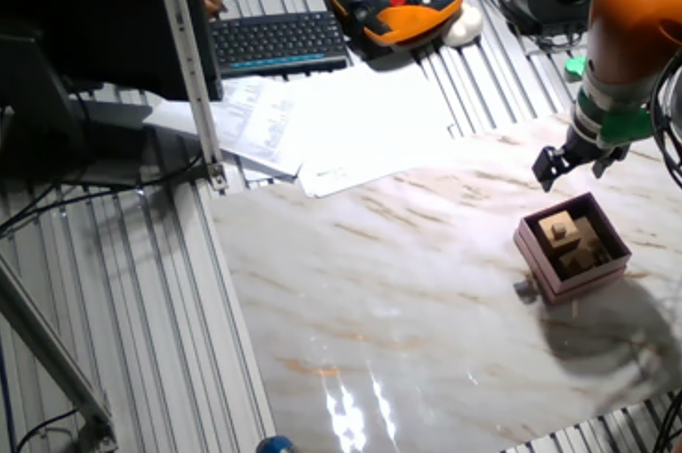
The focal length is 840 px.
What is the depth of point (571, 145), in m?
1.226
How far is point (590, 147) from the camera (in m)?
1.201
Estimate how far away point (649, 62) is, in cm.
99.7
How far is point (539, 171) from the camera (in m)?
1.274
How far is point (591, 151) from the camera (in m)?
1.206
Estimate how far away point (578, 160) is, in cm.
125.0
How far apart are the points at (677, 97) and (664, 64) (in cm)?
12.5
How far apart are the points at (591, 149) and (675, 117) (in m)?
0.298
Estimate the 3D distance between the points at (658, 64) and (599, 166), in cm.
34.1
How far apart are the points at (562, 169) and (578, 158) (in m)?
0.032
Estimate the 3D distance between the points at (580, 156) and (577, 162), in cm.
1.0
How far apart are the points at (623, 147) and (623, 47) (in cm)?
30.8
